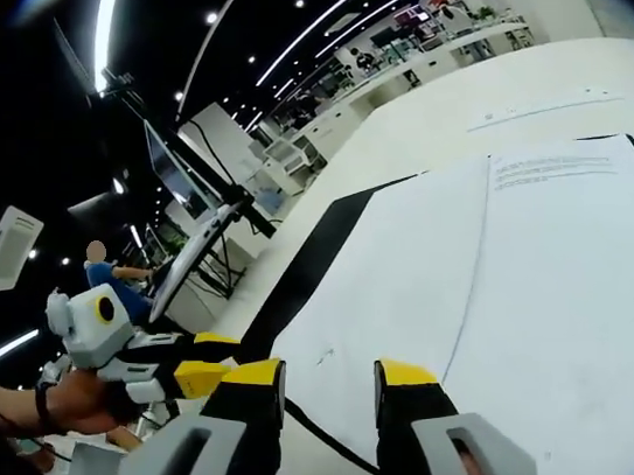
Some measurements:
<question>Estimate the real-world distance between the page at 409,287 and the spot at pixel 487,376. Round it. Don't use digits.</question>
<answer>ten centimetres</answer>
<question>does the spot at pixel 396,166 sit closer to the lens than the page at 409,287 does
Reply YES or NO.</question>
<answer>NO</answer>
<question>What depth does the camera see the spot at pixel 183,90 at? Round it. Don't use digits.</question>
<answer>three hundred one centimetres</answer>
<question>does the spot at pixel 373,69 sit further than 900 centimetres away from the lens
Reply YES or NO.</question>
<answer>NO</answer>
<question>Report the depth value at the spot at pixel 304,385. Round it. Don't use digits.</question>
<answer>eighteen centimetres</answer>
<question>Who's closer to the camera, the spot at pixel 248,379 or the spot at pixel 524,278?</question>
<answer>the spot at pixel 248,379</answer>
